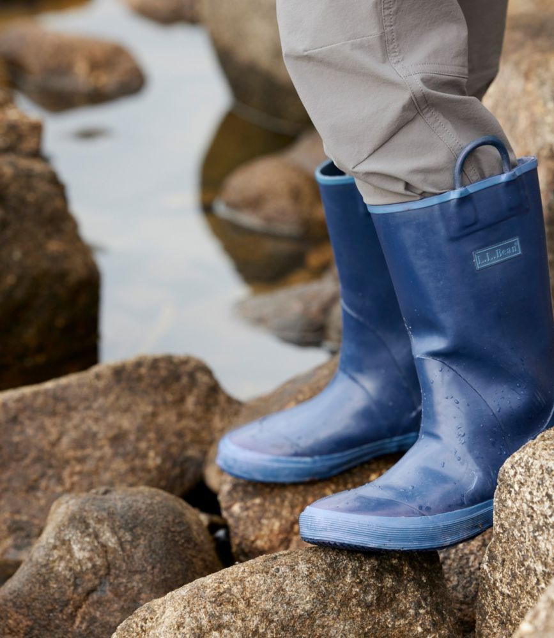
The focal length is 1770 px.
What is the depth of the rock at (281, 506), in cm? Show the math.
Opposite edges: (219, 491), (390, 467)
Physical span ≈ 36.1 cm
Apparent span = √((390 - 219)² + (491 - 467)²) = 173 px
Depth = focal length × physical span / apparent span = 1770 × 36.1 / 173 = 369.3 cm
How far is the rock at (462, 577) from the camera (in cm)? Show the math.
Opposite edges: (489, 529), (469, 637)
Physical span ≈ 20.9 cm
Apparent span = √((489 - 469)² + (637 - 529)²) = 110 px
Depth = focal length × physical span / apparent span = 1770 × 20.9 / 110 = 336.3 cm
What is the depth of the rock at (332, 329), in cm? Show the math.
Opposite edges: (338, 298), (330, 353)
Physical span ≈ 21.4 cm
Apparent span = √((338 - 330)² + (353 - 298)²) = 56 px
Depth = focal length × physical span / apparent span = 1770 × 21.4 / 56 = 676.4 cm
